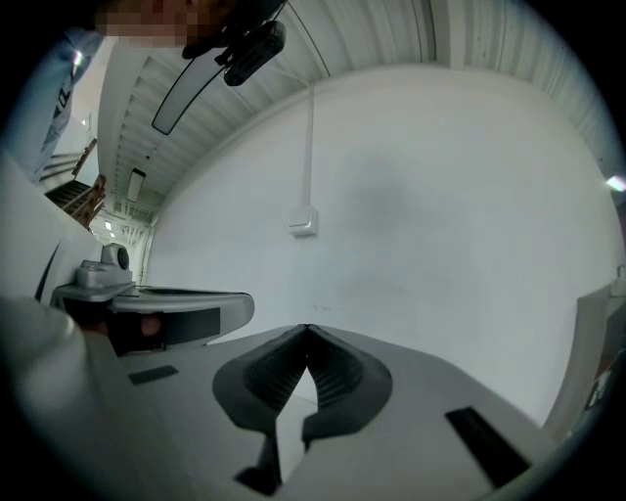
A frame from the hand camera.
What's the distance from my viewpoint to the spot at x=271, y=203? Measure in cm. 56.8
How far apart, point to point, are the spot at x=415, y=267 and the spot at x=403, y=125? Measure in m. 0.515
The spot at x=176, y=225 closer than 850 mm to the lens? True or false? false
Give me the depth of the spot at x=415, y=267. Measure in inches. 12.5
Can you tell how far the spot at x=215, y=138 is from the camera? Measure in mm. 1163
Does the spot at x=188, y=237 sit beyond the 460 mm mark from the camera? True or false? true
